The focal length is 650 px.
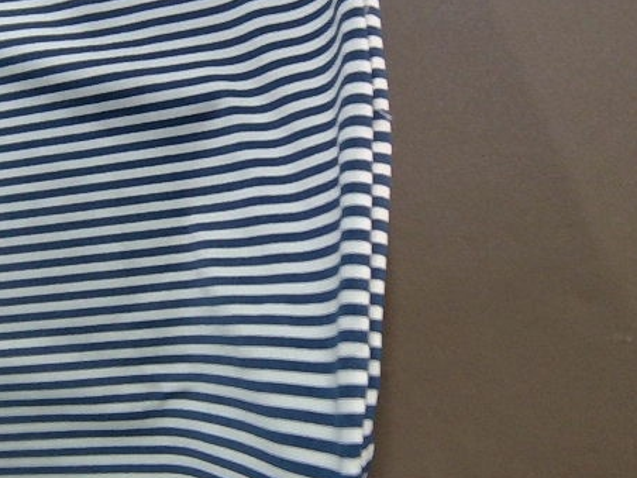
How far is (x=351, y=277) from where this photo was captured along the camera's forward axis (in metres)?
0.200

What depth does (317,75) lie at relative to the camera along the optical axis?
0.214 m

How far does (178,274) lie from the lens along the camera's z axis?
220 millimetres

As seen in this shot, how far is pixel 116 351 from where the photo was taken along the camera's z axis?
221 millimetres

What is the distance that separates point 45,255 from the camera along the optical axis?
23.0 cm

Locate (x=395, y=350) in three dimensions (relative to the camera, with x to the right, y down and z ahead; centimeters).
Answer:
(2.5, 3.7, 21.9)

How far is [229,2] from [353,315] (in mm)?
119

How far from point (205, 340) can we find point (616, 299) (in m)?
0.131

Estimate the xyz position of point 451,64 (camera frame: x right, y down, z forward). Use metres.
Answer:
(0.044, -0.058, 0.213)

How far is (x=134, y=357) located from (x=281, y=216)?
2.71 inches

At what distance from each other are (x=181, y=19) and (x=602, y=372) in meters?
0.185

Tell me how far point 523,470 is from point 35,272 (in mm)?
177

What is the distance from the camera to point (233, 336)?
0.210 m

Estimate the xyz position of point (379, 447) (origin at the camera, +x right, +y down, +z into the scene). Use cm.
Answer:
(2.0, 6.9, 22.1)

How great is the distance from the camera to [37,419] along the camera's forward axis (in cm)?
22.4

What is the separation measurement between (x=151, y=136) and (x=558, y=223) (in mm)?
140

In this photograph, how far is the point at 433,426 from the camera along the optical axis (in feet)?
0.714

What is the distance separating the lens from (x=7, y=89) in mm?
233

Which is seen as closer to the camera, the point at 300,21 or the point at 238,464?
the point at 238,464
